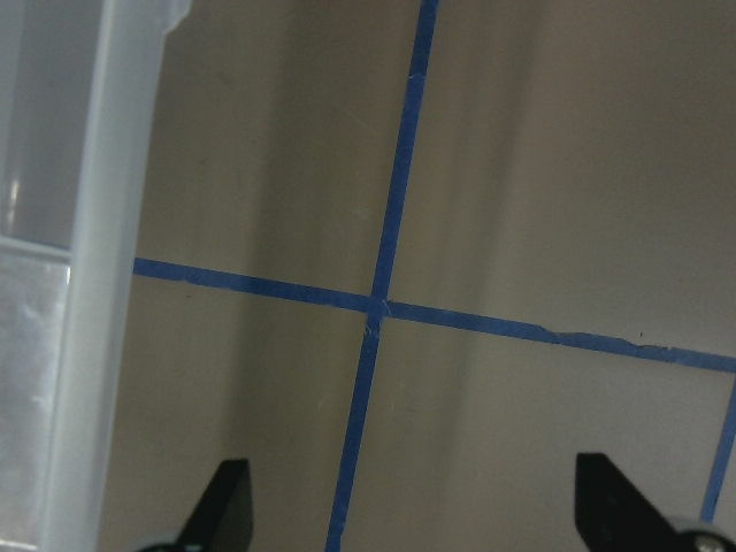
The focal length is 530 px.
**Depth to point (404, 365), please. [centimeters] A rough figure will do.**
33cm

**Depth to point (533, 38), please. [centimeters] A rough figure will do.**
31cm

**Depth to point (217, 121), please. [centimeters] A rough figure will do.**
31cm

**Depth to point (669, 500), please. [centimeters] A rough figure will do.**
35cm

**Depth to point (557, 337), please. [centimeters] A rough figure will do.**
33cm

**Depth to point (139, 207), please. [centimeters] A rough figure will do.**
31cm

